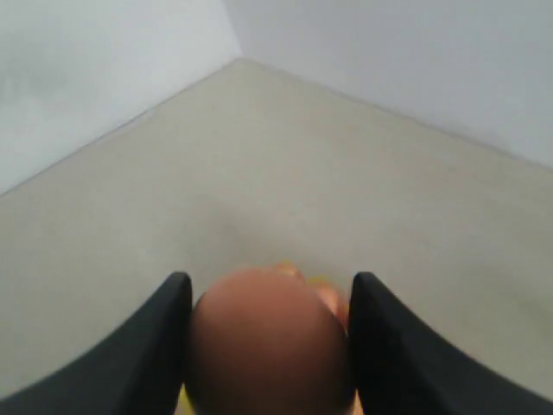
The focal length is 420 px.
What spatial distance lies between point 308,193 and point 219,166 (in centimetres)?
16.3

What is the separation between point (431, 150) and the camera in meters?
0.553

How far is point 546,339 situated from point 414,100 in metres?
0.318

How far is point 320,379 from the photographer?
92 millimetres

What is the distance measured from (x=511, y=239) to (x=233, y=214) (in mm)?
320

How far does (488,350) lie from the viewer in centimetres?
35.7

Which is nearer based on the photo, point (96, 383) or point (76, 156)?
point (96, 383)

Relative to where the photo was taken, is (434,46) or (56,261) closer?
(434,46)

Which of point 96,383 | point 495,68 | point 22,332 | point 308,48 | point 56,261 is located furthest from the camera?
point 308,48

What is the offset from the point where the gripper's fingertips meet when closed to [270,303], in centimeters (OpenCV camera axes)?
(0.0, -0.5, -2.1)

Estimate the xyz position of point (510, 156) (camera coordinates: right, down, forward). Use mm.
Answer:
(271, -38, 496)

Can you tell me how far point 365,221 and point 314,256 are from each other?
0.240 feet

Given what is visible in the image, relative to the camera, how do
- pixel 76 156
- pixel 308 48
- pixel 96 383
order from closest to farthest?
1. pixel 96 383
2. pixel 308 48
3. pixel 76 156

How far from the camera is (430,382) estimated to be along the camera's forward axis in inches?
2.71

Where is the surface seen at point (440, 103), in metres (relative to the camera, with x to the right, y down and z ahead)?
(0.203, -0.106, 0.527)

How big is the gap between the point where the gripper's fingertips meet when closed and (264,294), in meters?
0.020

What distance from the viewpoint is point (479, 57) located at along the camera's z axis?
17.57 inches

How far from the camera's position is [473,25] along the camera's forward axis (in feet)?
1.412

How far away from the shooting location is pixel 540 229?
428 millimetres

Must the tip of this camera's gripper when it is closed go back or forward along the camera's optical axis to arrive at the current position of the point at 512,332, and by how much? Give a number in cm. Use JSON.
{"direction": "forward", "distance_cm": 24.2}

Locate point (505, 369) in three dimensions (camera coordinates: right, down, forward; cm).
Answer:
(18.4, 14.4, 34.3)

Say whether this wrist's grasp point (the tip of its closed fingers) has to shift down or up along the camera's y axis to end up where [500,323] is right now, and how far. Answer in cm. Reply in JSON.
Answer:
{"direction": "down", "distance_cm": 8.4}

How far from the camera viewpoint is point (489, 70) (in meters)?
0.447

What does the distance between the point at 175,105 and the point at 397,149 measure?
45.6 centimetres

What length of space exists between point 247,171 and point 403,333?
0.543 metres

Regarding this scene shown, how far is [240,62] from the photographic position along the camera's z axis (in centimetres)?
88.7

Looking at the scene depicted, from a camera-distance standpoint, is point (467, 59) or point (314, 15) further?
point (314, 15)
